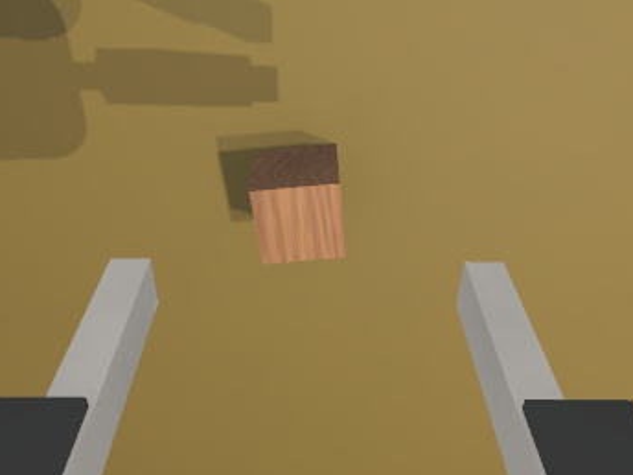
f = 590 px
1. From the camera's point of view, is the point at [61, 199] or the cube at [297, 203] farther away?
The point at [61, 199] is further away.
2. How far into the scene is the point at [512, 13], counting from the camera? I need it in centimetres.
23.7 cm or so.
3. distance camera the point at [459, 48]
I need it in centimetres.
Around 24.5 cm.
